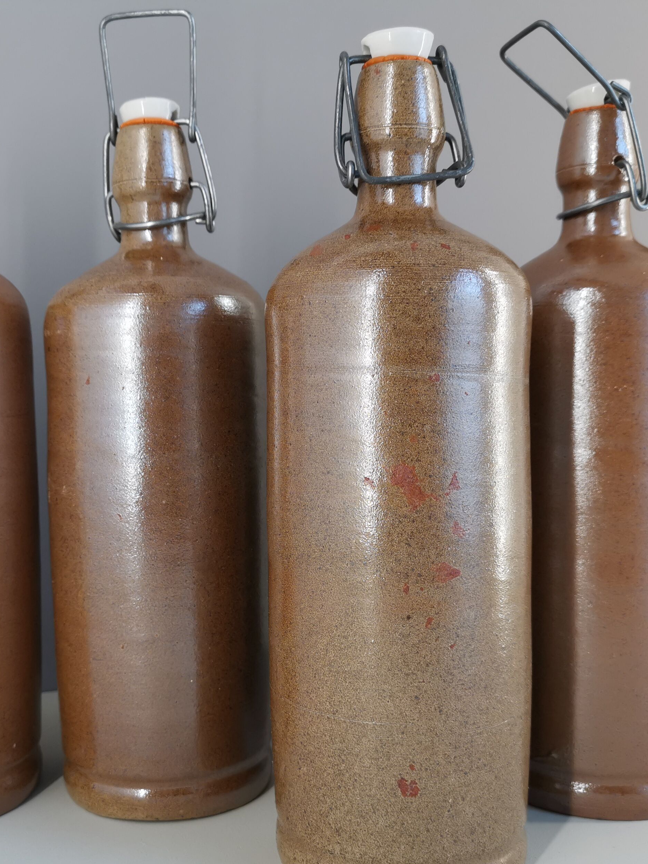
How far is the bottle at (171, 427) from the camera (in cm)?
40.5
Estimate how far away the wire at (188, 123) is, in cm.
39.1
